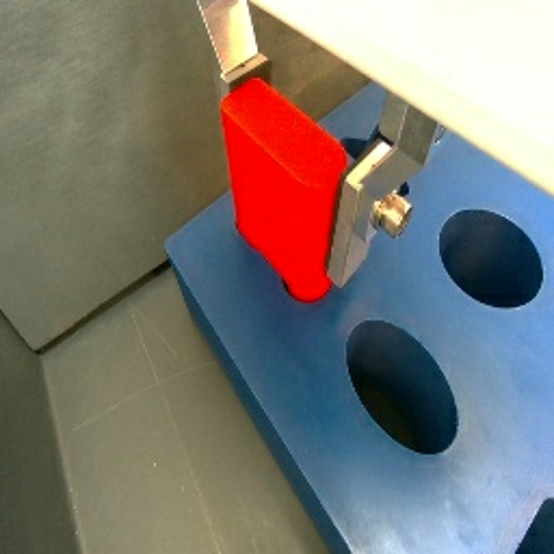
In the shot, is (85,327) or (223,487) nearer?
(223,487)

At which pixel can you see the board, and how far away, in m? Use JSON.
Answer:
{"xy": [431, 487], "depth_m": 0.110}

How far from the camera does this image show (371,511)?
4.30 inches

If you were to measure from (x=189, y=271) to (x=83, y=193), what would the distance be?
8.8 cm

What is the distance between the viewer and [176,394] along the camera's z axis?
0.602 feet

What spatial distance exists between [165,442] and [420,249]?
146 mm

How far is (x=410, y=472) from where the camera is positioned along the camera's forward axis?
0.113m

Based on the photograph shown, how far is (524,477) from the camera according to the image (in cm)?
10.9

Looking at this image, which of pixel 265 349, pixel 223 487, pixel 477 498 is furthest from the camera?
pixel 223 487

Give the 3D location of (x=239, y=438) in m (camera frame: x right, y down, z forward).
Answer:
(-0.016, 0.060, 0.171)

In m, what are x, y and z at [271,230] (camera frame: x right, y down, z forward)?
(0.000, -0.015, 0.142)

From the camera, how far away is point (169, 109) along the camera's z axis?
0.212 meters

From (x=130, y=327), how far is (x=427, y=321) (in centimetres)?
16.4

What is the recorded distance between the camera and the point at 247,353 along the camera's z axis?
0.458ft

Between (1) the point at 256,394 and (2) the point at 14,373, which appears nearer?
(1) the point at 256,394

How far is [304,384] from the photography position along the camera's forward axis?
5.32 inches

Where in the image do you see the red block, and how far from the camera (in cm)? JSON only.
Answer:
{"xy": [282, 185], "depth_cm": 12.1}

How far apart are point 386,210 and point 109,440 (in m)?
0.159

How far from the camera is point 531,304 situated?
0.471ft
